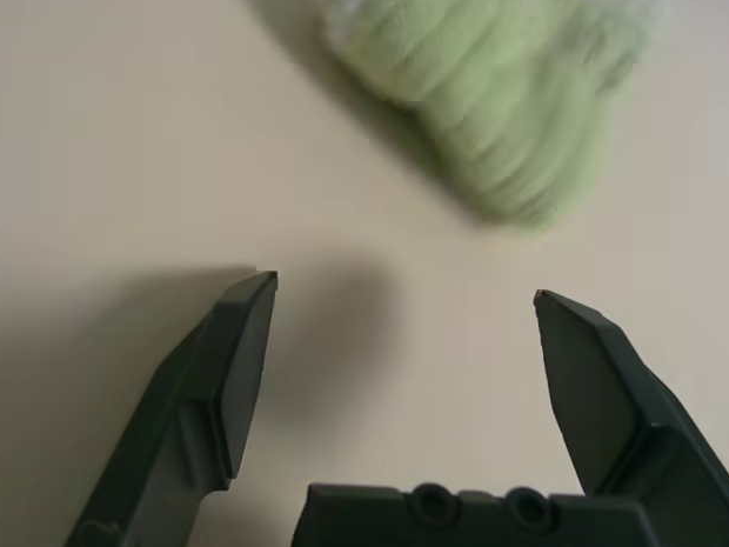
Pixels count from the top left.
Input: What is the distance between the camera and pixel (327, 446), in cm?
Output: 15.4 cm or so.
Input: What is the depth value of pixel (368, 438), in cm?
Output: 16.0 cm, roughly.
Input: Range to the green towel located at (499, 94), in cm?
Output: That's 18.3 cm.
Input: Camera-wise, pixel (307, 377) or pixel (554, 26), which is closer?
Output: Pixel (307, 377) sits closer.
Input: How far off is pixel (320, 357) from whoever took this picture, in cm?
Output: That's 16.1 cm.
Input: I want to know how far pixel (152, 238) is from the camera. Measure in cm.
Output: It's roughly 14.8 cm from the lens.
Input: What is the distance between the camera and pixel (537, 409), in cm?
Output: Maybe 18.9 cm.
